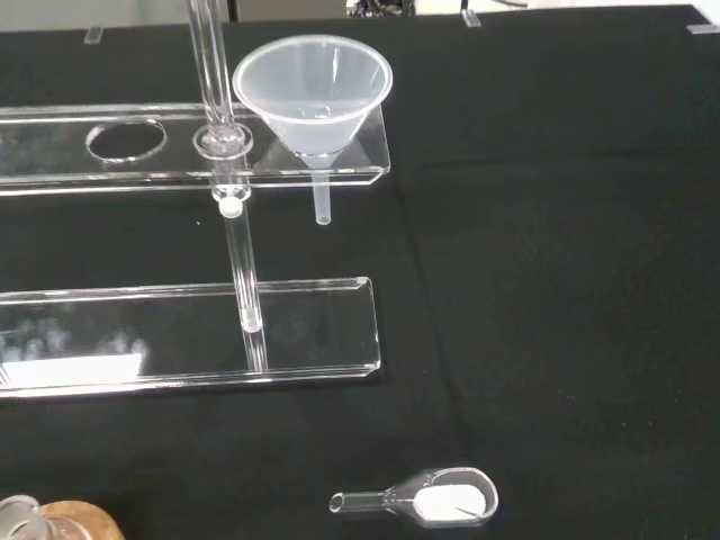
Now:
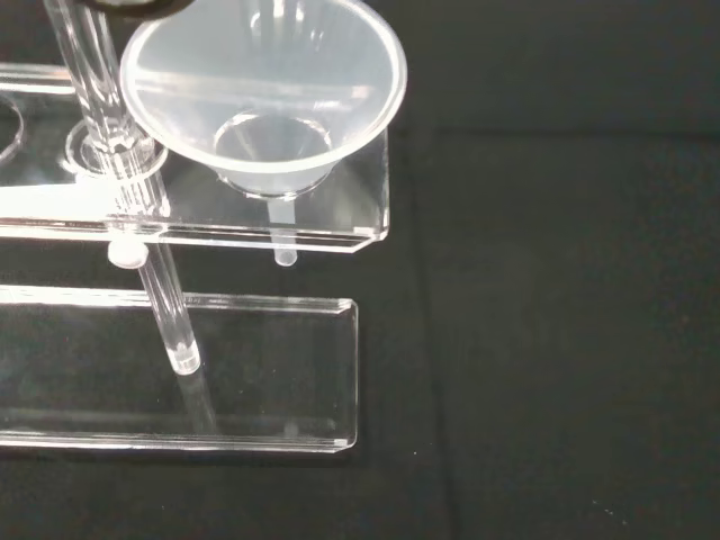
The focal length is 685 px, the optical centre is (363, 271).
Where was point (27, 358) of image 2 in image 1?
[136, 331]
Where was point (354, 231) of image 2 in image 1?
[369, 168]
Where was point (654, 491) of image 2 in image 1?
[601, 382]
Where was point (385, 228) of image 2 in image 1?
[387, 168]
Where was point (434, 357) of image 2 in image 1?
[432, 311]
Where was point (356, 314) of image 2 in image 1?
[371, 286]
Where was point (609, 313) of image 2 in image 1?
[558, 274]
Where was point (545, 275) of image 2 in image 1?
[508, 253]
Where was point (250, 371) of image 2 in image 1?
[298, 329]
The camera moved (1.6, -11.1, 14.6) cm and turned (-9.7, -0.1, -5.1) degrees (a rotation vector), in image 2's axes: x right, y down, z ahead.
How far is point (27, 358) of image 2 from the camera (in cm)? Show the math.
Match in image 1: (136, 331)
Lens distortion: small
Without the rotation = (136, 331) rotated by (9.7, 0.1, 5.1) degrees = (138, 194)
Shift in y = 194 - 358 = -164 px
Pixels from centre = 194 - 271 = -77 px
Depth = (focal length * move down - pixels from centre * move ahead) / shift = (685 * (-11.1) - (-77) * 14.6) / (-164) = (-7603.5 - (-1124.2)) / (-164) = -6479.3 / (-164) = 39.5 cm
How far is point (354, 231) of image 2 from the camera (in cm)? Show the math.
Match in image 1: (369, 168)
Lens distortion: small
Without the rotation = (369, 168) rotated by (9.7, 0.1, 5.1) degrees = (385, 46)
Shift in y = 46 - 231 = -185 px
Pixels from centre = 46 - 271 = -225 px
Depth = (focal length * move down - pixels from centre * move ahead) / shift = (685 * (-11.1) - (-225) * 14.6) / (-185) = (-7603.5 - (-3285)) / (-185) = -4318.5 / (-185) = 23.3 cm
